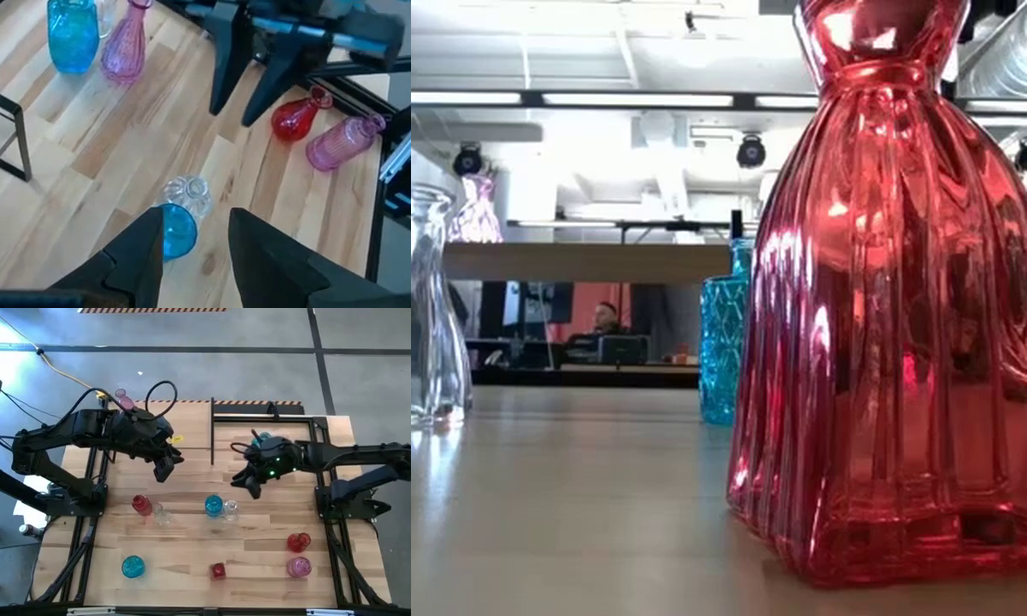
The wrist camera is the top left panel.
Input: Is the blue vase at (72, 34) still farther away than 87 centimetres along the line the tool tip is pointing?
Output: nope
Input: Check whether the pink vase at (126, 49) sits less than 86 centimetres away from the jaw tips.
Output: yep
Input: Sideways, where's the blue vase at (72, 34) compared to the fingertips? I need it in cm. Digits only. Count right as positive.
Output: -14.2
